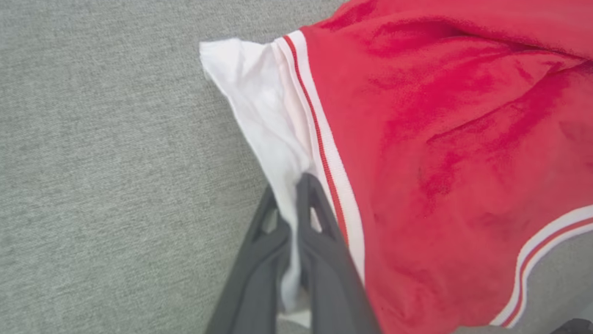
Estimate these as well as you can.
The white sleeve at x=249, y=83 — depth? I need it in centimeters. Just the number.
14.5
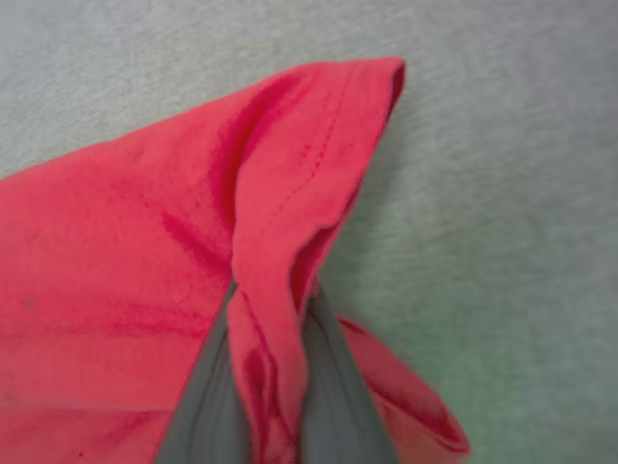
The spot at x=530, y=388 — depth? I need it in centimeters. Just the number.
9.2
